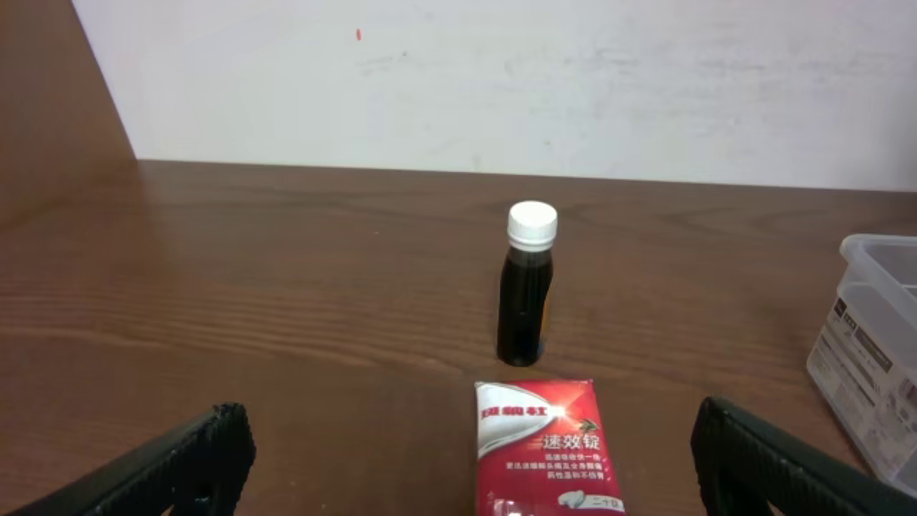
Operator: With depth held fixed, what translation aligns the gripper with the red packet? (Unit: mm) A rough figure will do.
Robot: 41 mm to the right / 118 mm down
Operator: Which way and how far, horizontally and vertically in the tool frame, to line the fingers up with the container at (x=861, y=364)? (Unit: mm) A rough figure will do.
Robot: 231 mm to the right / 99 mm down
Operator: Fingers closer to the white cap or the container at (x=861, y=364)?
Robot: the white cap
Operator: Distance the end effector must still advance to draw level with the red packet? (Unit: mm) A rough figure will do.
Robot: 85 mm
